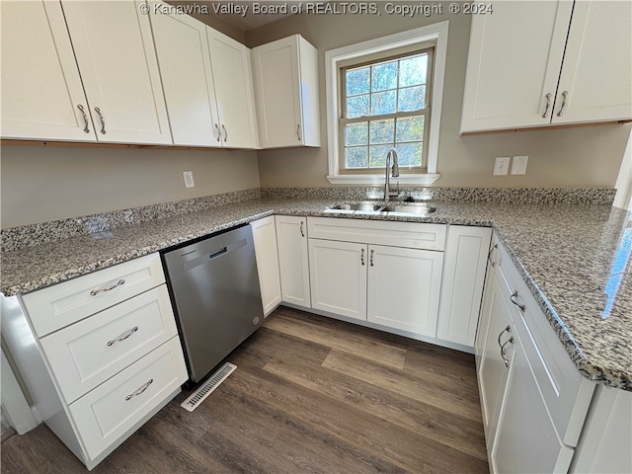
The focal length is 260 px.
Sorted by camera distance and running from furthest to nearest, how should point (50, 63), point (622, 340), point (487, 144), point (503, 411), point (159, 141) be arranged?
1. point (487, 144)
2. point (159, 141)
3. point (50, 63)
4. point (503, 411)
5. point (622, 340)

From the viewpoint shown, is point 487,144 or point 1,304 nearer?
point 1,304

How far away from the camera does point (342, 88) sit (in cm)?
218

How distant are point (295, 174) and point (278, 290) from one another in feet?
3.55

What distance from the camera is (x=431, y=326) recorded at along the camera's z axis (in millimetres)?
1684

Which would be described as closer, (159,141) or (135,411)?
(135,411)

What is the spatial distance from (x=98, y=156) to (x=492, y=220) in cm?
217

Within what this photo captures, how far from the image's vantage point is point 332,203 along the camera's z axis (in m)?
2.12

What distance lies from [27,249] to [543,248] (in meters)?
2.16

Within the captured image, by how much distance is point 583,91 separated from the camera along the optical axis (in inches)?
50.3

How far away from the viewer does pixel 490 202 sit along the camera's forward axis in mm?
1804

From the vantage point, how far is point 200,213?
76.5 inches

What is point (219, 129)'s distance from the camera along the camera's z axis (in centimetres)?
185

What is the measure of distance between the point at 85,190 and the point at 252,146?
3.71ft

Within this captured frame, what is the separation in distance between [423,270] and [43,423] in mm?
2172

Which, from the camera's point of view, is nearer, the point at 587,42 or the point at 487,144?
the point at 587,42

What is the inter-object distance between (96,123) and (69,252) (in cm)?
60

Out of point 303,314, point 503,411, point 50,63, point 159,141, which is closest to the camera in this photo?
point 503,411

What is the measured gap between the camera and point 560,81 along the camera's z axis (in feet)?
4.25

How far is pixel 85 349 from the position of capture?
102cm

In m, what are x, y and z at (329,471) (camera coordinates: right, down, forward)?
(0.06, 0.97, 1.09)

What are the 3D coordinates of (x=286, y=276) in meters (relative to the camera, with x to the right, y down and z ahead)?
(-0.23, 0.31, 2.11)

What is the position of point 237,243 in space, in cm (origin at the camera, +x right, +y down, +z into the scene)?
(-49, 4, 163)
